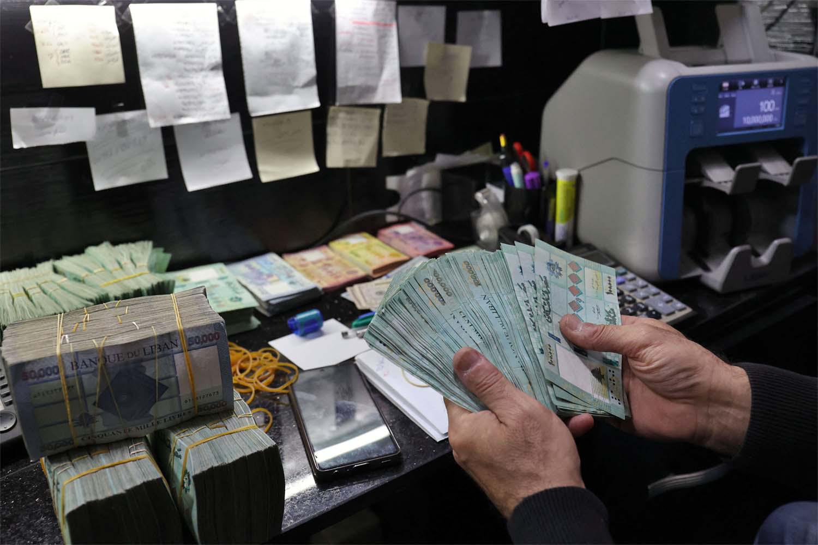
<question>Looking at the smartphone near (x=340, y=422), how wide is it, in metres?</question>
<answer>0.076 m</answer>
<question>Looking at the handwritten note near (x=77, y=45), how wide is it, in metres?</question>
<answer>0.103 m</answer>
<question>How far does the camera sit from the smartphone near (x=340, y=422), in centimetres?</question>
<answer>84.3 cm</answer>
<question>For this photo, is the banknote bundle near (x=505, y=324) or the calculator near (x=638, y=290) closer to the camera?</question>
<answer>the banknote bundle</answer>
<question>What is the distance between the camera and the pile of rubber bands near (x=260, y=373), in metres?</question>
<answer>0.928 m</answer>
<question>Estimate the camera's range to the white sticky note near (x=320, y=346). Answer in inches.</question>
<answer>38.3 in</answer>
